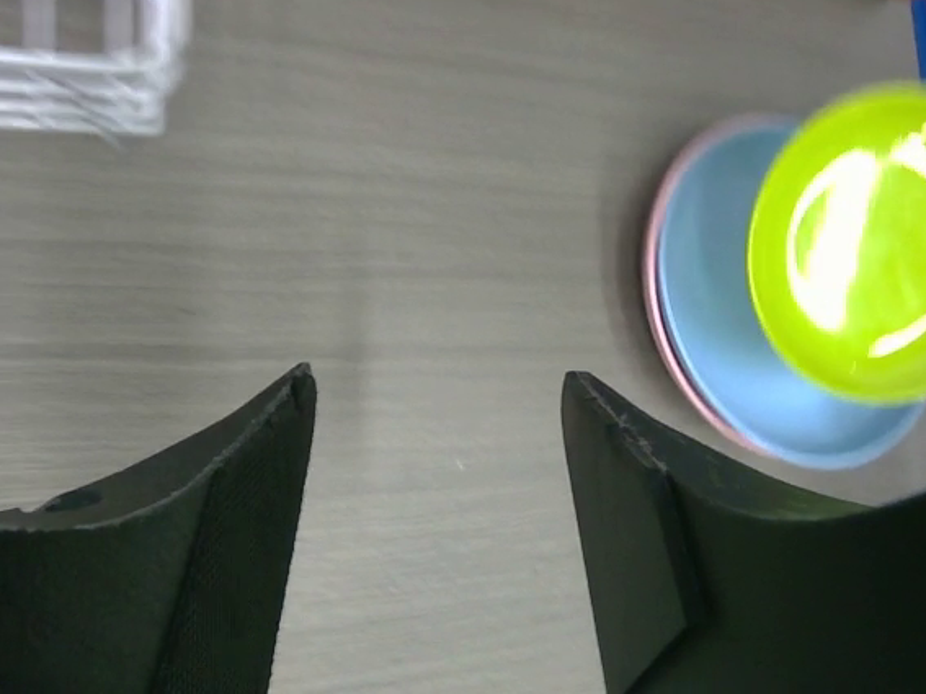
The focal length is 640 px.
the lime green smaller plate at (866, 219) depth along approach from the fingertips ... 156 mm.
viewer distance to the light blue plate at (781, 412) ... 374 mm.
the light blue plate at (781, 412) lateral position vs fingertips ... Right by 193 mm.
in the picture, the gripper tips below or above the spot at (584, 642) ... Above.
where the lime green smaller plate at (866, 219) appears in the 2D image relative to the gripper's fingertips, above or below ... Above.
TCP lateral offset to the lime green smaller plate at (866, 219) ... Right by 211 mm.
